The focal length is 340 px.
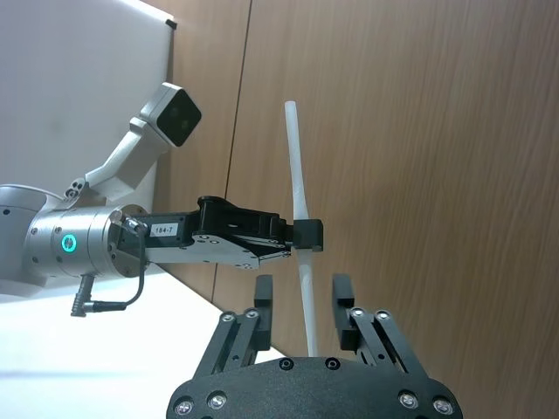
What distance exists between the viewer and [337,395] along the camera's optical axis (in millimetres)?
100

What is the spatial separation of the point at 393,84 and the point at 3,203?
17.46 inches

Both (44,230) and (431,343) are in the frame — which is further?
(431,343)

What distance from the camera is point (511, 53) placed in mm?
360

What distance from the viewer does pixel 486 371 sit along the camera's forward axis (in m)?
0.376

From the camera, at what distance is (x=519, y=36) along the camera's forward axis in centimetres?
35.5

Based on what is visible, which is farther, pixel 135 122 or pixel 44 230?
pixel 135 122

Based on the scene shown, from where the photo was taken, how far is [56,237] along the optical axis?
9.83 inches

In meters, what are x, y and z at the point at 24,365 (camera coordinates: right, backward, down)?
(-0.376, -0.497, 0.228)

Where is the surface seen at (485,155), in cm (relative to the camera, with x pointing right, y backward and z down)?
(22.7, -37.9, -6.0)

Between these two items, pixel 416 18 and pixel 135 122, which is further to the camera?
pixel 416 18

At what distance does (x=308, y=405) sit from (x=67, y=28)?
3.139 ft

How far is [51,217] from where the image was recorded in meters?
0.259

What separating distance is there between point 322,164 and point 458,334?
299mm

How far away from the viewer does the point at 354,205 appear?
50.4cm

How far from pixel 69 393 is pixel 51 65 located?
69.7 cm

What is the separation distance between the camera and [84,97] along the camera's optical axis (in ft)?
2.713
